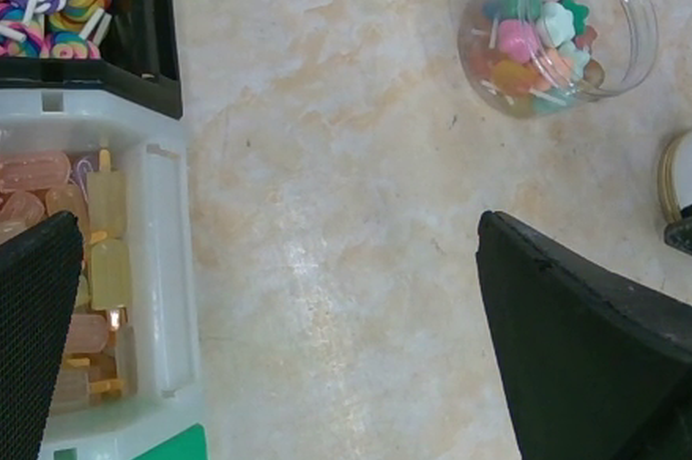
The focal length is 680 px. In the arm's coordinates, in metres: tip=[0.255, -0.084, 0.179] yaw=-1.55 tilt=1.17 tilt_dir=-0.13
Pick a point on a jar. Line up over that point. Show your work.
Jar: at (558, 30)
Where the gripper would land: (168, 272)
Gap right in the image ~ 0.199 m
Gap up in the image ~ 0.132 m
Image right, in the arm's axes = (cos(yaw), sin(yaw)) = (cos(-1.55), sin(-1.55)) = (0.021, -1.000)
Image up, in the arm's axes = (-sin(yaw), cos(yaw)) = (1.000, 0.021)
Move = gap right * image right + gap up * image up = 0.199 * (0.021, -1.000) + 0.132 * (1.000, 0.021) = (0.136, -0.196) m
Target = tip + move = (0.255, -0.084) + (0.136, -0.196) = (0.391, -0.280) m
Distance to move = sqrt(0.136**2 + (-0.196)**2) = 0.239 m
Already lined up (within 0.02 m)? 0.239 >= 0.02, so no
